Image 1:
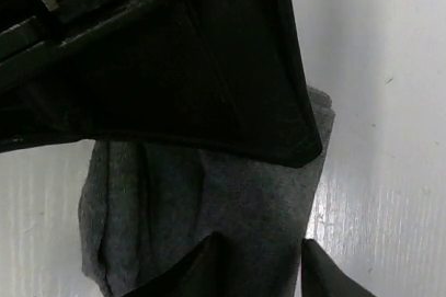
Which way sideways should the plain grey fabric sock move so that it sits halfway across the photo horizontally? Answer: right
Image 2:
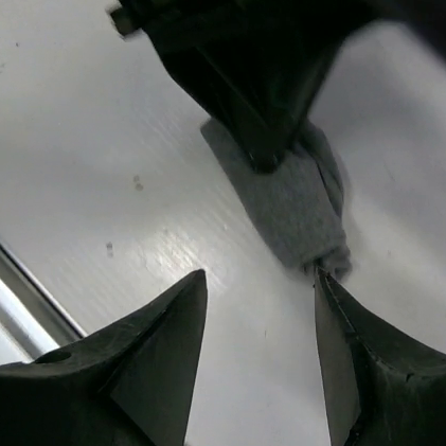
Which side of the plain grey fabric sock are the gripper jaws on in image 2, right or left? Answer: left
